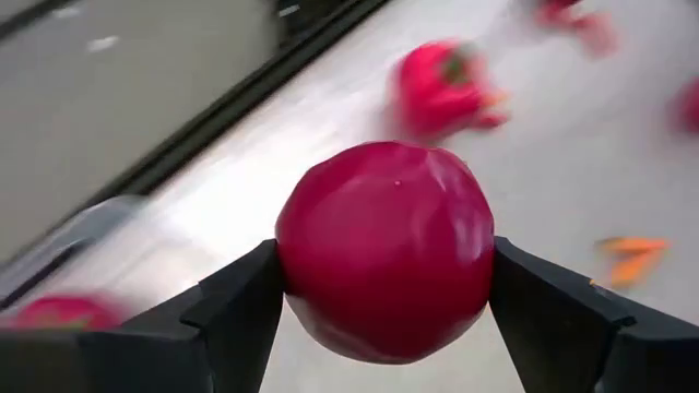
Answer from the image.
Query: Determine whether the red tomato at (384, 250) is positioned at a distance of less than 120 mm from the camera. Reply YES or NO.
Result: YES
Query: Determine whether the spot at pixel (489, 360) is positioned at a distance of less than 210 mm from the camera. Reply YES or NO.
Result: NO
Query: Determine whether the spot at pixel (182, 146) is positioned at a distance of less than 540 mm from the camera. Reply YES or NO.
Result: YES
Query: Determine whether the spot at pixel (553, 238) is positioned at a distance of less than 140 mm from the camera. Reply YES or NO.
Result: NO
